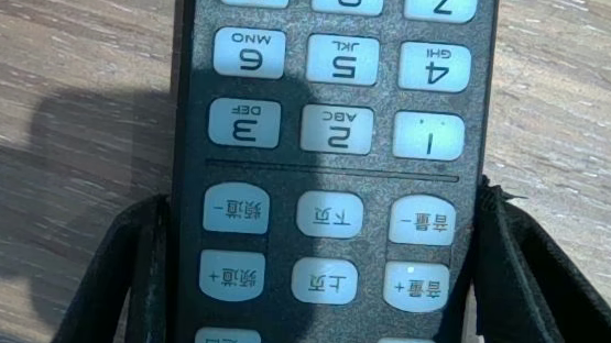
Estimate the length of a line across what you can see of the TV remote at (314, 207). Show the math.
Real size: about 4.7 cm
Edge pixels: (172, 197), (472, 220)
Size in pixels = sqrt((472 - 172)^2 + (220 - 197)^2) = 301 px
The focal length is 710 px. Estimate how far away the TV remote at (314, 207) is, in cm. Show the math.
Depth = focal length * real size / size in pixels = 710 * 4.7 / 301 = 11.1 cm
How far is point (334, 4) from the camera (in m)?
0.108
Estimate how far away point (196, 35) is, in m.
0.108
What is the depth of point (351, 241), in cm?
11.0
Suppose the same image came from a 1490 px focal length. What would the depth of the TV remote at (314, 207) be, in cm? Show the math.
Depth = focal length * real size / size in pixels = 1490 * 4.7 / 301 = 23.3 cm
